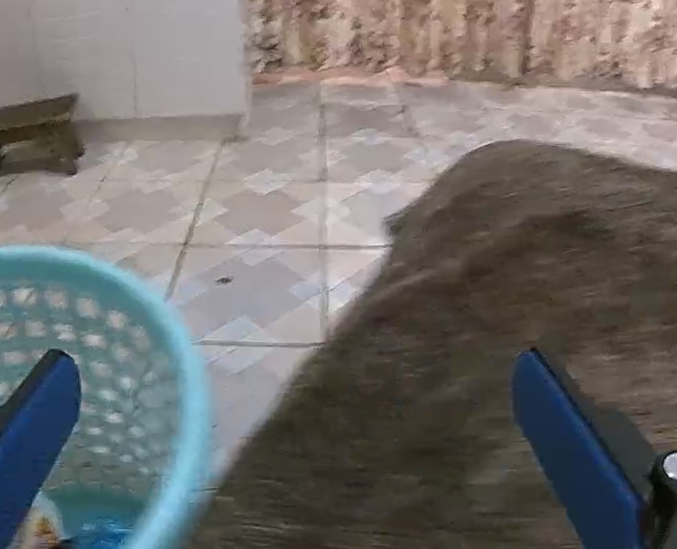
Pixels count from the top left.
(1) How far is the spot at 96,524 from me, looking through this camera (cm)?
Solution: 39.2 centimeters
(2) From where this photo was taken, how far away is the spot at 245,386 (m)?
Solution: 0.892 meters
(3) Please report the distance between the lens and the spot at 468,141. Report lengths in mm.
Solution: 1706 millimeters
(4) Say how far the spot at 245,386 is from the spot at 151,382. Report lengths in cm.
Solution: 60.8 centimeters
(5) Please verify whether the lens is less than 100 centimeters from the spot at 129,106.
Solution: no
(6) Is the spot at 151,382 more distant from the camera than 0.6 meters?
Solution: no
